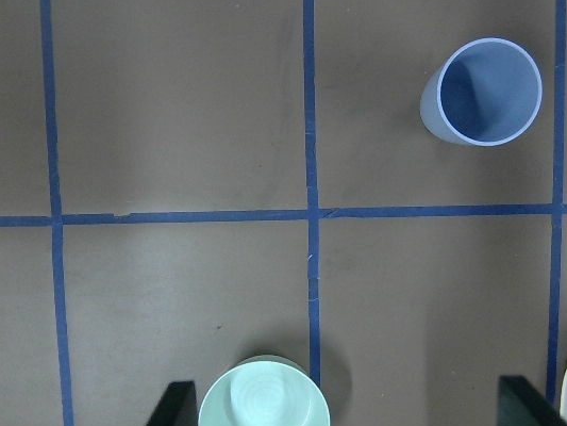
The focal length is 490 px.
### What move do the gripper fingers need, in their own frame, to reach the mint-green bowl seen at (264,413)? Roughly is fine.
Left: 6 cm, down: 18 cm, forward: 31 cm.

